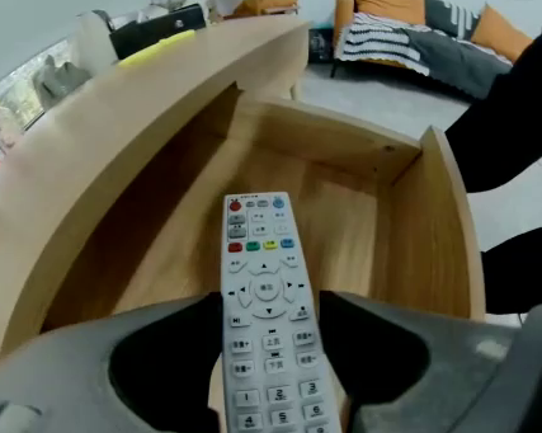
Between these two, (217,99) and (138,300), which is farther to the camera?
(217,99)

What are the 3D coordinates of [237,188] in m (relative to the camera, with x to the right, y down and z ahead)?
(-0.035, -0.029, 0.198)

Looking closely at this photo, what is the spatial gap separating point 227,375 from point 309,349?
4.1 centimetres

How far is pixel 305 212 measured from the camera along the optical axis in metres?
0.188

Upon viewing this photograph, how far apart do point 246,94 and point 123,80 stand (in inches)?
6.36

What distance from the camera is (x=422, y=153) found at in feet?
0.493

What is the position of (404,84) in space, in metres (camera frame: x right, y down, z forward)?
(0.903, -0.875, 0.960)

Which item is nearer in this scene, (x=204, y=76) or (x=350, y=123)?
(x=204, y=76)

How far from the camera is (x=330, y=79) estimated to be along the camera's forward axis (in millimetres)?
1039

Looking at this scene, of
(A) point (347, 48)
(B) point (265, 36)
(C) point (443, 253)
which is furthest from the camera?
(A) point (347, 48)

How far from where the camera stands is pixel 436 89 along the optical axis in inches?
36.45

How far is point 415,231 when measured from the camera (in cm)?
13.9

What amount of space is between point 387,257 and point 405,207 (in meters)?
0.051

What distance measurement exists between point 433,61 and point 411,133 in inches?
21.81

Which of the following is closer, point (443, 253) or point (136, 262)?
point (443, 253)

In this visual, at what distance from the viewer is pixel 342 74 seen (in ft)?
3.523

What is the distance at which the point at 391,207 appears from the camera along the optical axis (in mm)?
189

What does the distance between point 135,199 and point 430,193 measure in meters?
0.286

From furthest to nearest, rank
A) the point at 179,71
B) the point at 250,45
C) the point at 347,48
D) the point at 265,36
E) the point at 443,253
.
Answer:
the point at 347,48
the point at 265,36
the point at 250,45
the point at 179,71
the point at 443,253

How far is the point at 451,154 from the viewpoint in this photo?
0.401 ft

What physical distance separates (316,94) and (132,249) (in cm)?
113.3

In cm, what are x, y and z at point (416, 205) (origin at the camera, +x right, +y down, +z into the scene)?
(12.9, -0.8, 14.5)

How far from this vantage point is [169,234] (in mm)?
172
